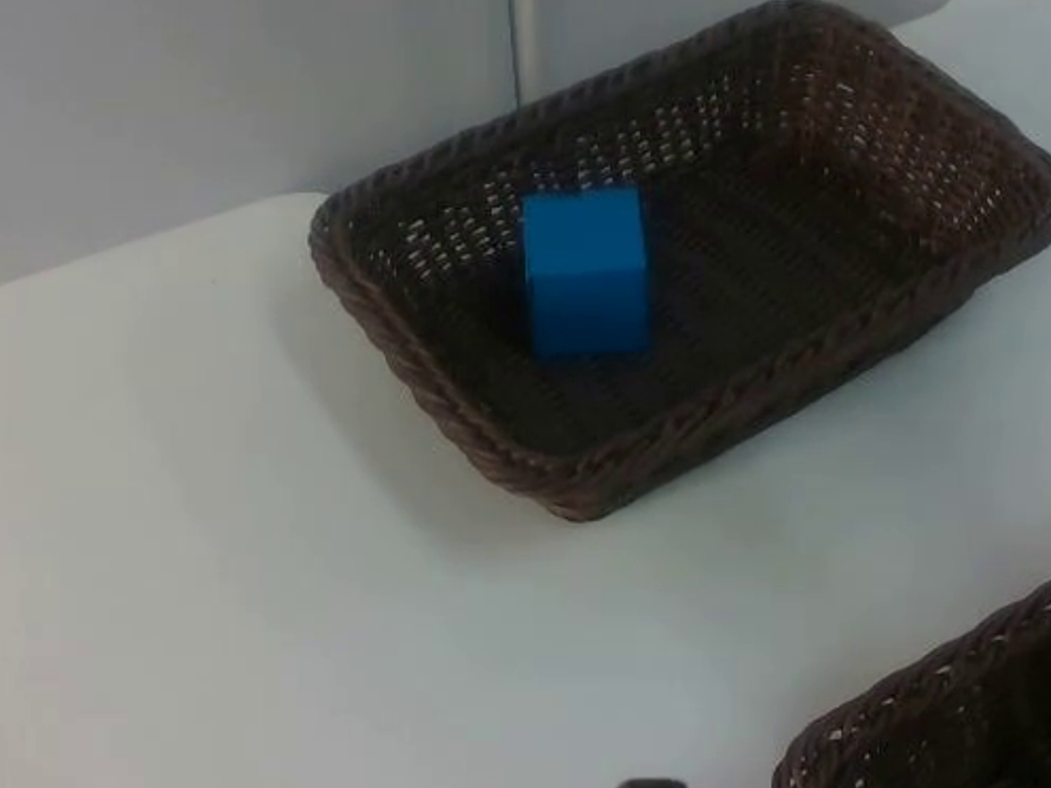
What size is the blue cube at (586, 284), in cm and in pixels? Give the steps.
True size ≈ 7.0 cm
Opposite edges: (581, 192), (591, 357)
Size in pixels = √((591 − 581)² + (357 − 192)²) = 165 px
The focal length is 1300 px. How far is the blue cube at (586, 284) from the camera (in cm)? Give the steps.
Distance = focal length × true size ÷ size in pixels = 1300 × 7.0 ÷ 165 = 55.2 cm
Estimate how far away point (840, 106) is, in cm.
63.1
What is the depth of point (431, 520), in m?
0.545
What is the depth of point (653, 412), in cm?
55.3
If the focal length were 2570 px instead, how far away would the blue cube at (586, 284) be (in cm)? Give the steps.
Distance = focal length × true size ÷ size in pixels = 2570 × 7.0 ÷ 165 = 109.0 cm
